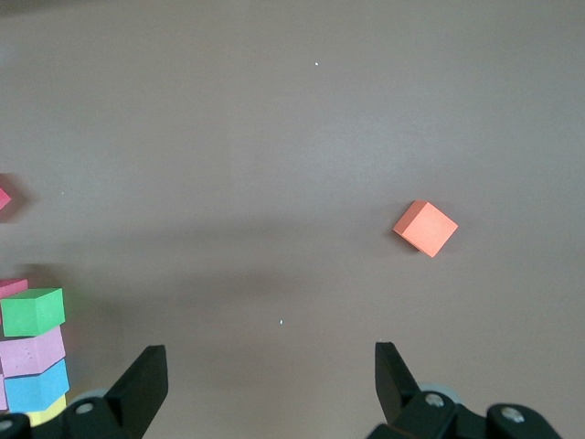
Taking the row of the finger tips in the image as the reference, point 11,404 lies below it.
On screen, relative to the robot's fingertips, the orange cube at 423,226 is higher.
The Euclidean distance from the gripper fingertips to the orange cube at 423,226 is 42.0 cm.
